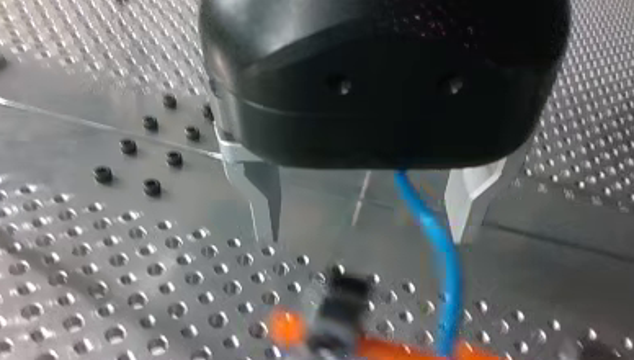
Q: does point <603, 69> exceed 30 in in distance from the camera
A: Nope.
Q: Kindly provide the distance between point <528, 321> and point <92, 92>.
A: Around 12.8 in.
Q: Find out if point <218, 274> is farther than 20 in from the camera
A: Nope.
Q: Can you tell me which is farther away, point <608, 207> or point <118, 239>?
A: Point <608, 207>.
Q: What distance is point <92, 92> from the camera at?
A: Around 14.4 in.
